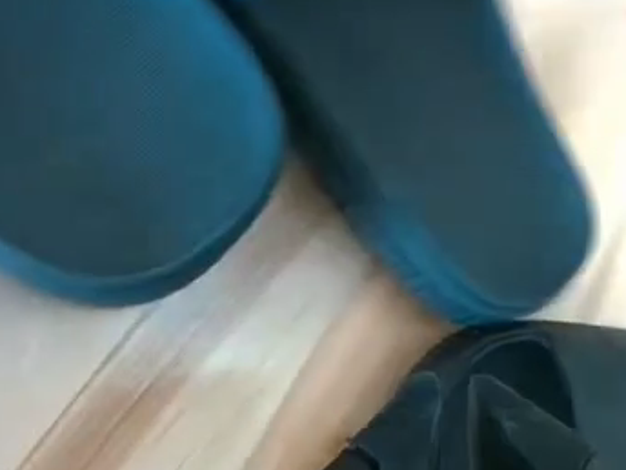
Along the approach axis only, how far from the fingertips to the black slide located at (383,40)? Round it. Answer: Approx. 0.10 meters
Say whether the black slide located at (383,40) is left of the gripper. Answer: Yes
